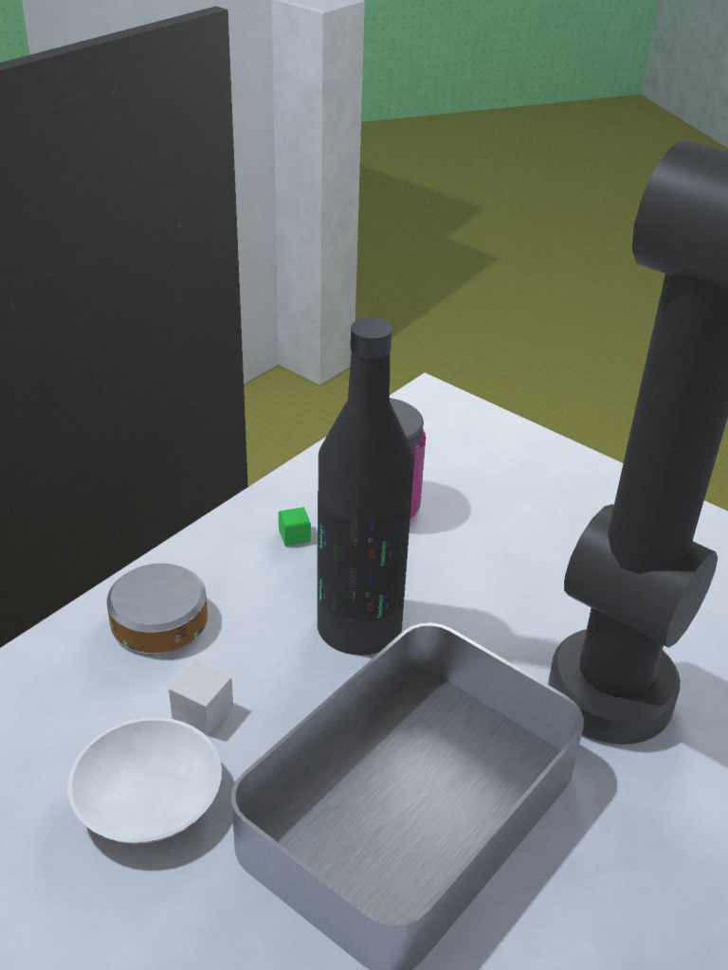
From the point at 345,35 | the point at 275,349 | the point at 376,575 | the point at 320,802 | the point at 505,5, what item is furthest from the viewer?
the point at 505,5

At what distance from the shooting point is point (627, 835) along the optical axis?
2.697 ft

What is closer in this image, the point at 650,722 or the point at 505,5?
the point at 650,722

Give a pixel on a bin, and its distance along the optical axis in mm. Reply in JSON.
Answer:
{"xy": [405, 793], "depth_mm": 842}

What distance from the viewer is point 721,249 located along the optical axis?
25.09 inches

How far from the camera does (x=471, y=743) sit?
0.882m

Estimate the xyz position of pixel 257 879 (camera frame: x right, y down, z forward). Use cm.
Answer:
(-7.5, 27.8, 78.3)

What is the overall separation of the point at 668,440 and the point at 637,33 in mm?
4160

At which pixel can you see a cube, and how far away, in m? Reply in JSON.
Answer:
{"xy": [294, 526], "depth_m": 1.053}

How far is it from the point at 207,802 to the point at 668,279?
0.481 meters

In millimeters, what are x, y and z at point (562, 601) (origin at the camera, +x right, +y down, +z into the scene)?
(182, 107, 1018)

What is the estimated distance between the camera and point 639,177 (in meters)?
3.871

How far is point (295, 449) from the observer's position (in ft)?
8.345

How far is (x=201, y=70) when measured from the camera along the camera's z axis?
50.38 inches

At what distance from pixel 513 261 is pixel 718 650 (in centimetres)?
249.4

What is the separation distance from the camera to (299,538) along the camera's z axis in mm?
1064

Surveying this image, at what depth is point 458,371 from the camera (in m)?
2.830

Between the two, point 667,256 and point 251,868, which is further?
point 251,868

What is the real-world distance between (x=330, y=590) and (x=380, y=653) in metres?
0.077
